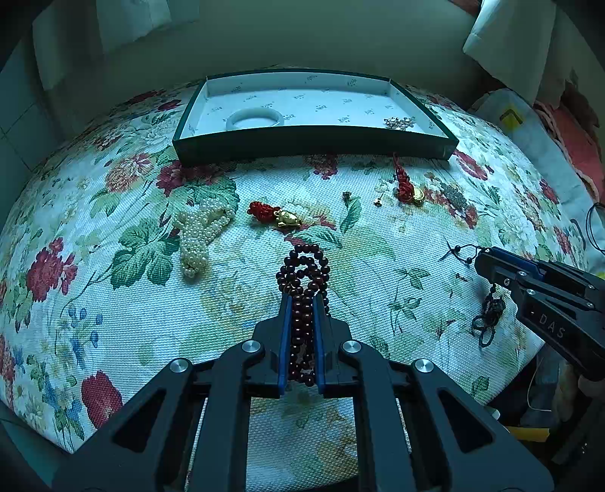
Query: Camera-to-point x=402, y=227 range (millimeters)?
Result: 189
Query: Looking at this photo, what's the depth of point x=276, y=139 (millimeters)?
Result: 204
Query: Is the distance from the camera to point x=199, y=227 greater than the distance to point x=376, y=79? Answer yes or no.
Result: no
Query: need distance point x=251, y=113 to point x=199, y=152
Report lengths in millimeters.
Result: 109
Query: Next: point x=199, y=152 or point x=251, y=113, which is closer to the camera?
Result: point x=199, y=152
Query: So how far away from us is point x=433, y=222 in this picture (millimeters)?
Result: 196
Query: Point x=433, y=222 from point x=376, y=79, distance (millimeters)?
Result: 317
